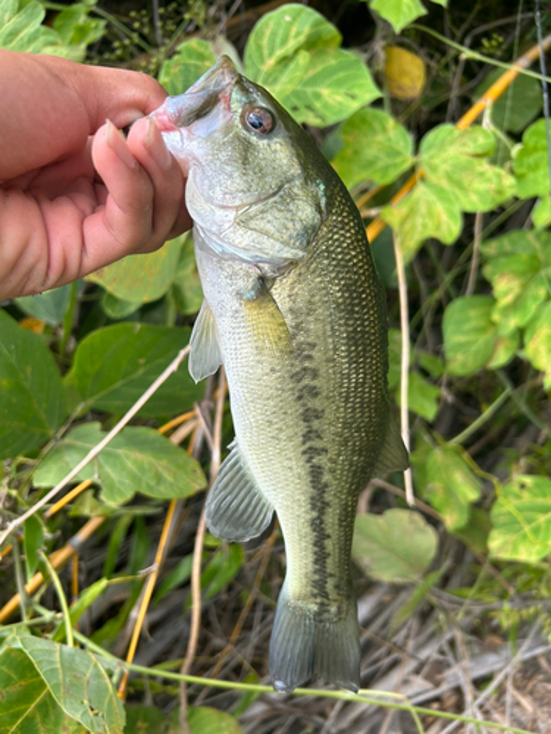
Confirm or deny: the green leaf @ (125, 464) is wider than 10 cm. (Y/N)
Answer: N
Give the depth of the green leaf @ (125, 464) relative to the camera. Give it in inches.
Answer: Roughly 17.7 in from the viewpoint.
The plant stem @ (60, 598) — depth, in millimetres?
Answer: About 424 mm from the camera.
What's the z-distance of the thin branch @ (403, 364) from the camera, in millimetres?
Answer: About 473 mm from the camera.
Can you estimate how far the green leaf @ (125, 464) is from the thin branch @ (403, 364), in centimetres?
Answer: 17.0 cm or so.
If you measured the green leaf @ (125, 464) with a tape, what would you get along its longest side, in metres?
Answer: About 0.089 m.
